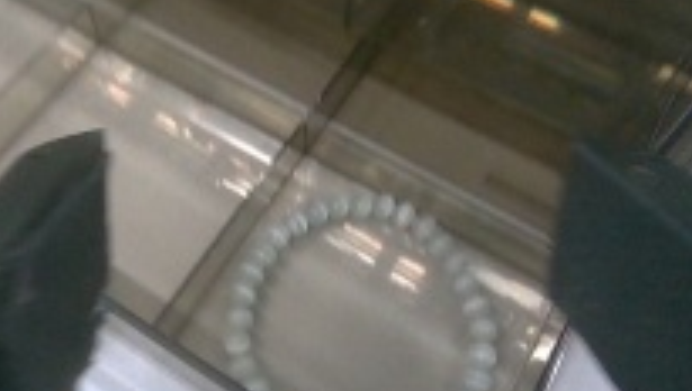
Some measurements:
Query: Is the point at (x=403, y=274) less than 100 mm away from where the picture was taken? (Y/N)
Result: N
Query: Which is at a greater distance from the camera, the point at (x=177, y=8) or the point at (x=545, y=28)?
Result: The point at (x=177, y=8)
Query: The point at (x=21, y=244) is how far from the point at (x=545, y=28)? Give it in mm.
Result: 111 mm
Query: Depth of the point at (x=508, y=146) from the viewer? Give it in mm.
Result: 204 mm
Query: Which is nearer to us in this shot, the point at (x=21, y=244) or the point at (x=528, y=284)?
Result: The point at (x=21, y=244)
